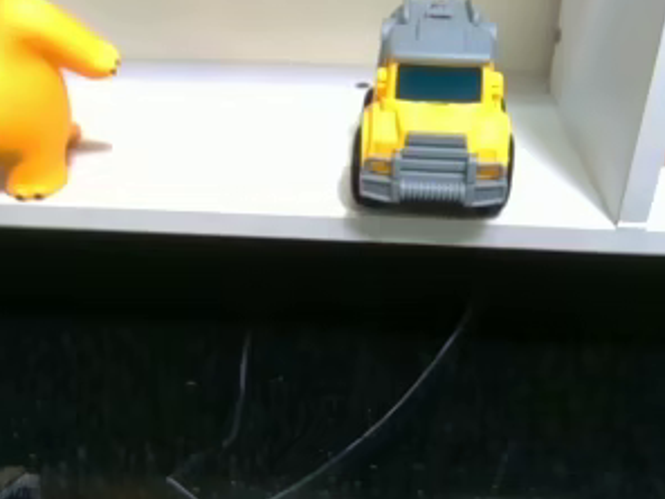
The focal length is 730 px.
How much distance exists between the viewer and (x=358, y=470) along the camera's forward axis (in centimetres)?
30.3

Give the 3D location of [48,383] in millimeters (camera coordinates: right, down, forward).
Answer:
(-137, 65, 351)

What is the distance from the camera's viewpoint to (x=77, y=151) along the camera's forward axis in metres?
0.349

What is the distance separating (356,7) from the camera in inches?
17.39

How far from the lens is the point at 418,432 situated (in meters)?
0.323

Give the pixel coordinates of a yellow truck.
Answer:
[430,104]

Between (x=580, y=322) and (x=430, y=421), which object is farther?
(x=580, y=322)

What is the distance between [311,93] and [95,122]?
0.118 meters

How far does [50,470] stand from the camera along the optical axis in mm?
302

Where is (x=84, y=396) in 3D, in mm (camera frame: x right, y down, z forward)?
(-117, 70, 343)

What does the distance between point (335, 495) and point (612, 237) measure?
0.154 metres

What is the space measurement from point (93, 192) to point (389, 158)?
0.129 m

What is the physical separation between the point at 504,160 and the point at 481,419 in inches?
4.88

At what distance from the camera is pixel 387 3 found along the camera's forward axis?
439 mm

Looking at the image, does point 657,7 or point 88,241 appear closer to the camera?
point 657,7

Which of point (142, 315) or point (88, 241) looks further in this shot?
point (88, 241)

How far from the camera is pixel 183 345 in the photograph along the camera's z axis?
37.8cm

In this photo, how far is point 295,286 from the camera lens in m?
0.423
